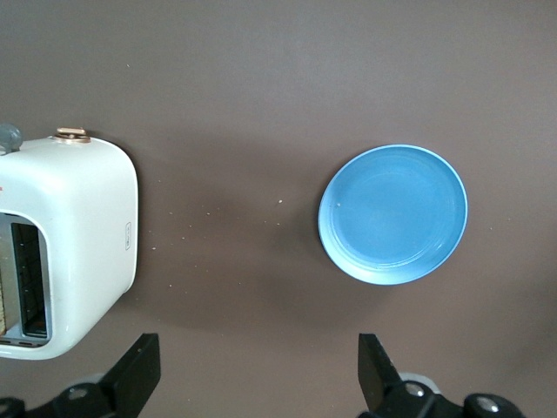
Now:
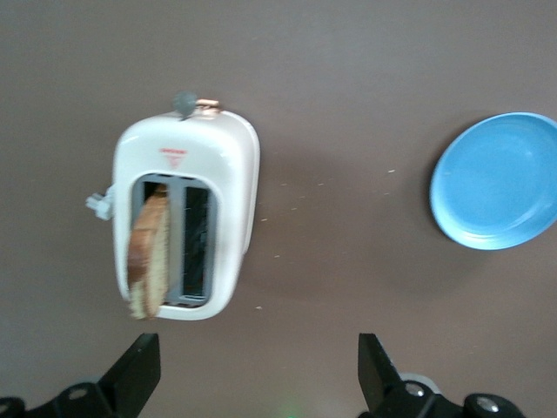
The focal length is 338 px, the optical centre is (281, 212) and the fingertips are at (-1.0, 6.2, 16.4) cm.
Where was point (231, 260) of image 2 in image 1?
[70, 299]
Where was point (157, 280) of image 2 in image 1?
out of view
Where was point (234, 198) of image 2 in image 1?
[62, 237]
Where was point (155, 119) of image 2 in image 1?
out of view
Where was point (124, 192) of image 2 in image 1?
out of view
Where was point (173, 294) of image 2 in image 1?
[13, 332]
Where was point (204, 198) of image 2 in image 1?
[35, 235]
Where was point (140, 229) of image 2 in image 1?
out of view
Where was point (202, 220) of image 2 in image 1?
[38, 257]
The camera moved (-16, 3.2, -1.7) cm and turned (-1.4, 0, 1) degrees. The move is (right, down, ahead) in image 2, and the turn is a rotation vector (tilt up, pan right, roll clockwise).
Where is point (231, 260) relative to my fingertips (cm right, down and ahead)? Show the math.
In image 1: (70, 299)
Lens distortion: small
With the camera's turn undone = (70, 299) rotated by (1.4, 0, -1) degrees = (73, 294)
Shift in x = 73 − 231 = -158 px
Pixels from centre = 73 − 281 = -208 px
Depth = (focal length × move right − pixels from centre × move ahead) / shift = (338 × (-16) − (-208) × (-1.7)) / (-158) = (-5408 − 353.6) / (-158) = -5761.6 / (-158) = 36.5 cm
Right of the camera = (x − centre x) × depth / focal length = (231 − 281) × 36.5 / 338 = -5.4 cm
Down from the camera = (y − centre y) × depth / focal length = (260 − 212) × 36.5 / 338 = 5.2 cm
From the fingertips = (right, down, depth) − fingertips = (-5.4, 5.2, 36.5) − (-1.0, 6.2, 16.4) = (-4.4, -1.0, 20.1) cm
Between the fingers? no
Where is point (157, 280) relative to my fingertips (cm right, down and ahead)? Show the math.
In image 1: out of view, so can't triangulate
Estimated depth ≈ 31.8 cm
Right of the camera = (x − centre x) × depth / focal length = (157 − 281) × 31.8 / 338 = -11.7 cm
Down from the camera = (y − centre y) × depth / focal length = (280 − 212) × 31.8 / 338 = 6.4 cm
From the fingertips = (right, down, depth) − fingertips = (-11.7, 6.4, 31.8) − (-1.0, 6.2, 16.4) = (-10.7, 0.2, 15.4) cm
Between the fingers? no
